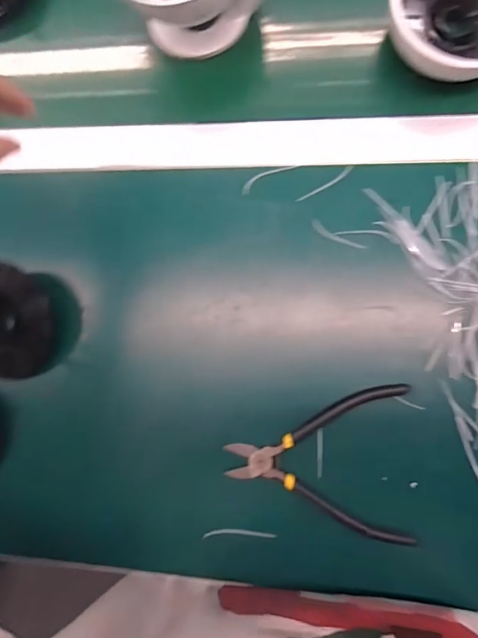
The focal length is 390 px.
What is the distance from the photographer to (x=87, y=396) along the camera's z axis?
374 millimetres

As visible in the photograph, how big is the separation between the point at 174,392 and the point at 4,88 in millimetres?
255

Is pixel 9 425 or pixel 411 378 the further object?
pixel 9 425

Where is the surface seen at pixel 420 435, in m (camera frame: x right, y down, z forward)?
(0.142, 0.091, 0.306)

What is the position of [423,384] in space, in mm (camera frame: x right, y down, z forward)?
(145, 52, 308)

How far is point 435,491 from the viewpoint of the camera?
298 millimetres

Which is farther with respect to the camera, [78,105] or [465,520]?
[78,105]

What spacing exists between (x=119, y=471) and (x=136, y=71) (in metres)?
0.375

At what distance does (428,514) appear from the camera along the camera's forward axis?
29.8 cm

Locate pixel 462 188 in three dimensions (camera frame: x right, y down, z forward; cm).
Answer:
(18.2, -10.5, 31.8)

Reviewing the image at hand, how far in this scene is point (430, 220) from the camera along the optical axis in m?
0.320

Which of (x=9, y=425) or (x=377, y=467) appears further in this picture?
(x=9, y=425)

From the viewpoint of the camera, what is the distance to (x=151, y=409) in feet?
1.182

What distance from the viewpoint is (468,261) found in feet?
1.025

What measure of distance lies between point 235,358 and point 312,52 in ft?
0.928

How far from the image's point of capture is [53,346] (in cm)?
35.1

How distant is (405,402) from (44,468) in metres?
0.318

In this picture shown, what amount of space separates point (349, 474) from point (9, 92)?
1.194 feet

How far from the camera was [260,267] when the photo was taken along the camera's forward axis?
13.17 inches

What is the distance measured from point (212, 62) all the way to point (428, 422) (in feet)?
1.274

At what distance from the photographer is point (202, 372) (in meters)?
0.348
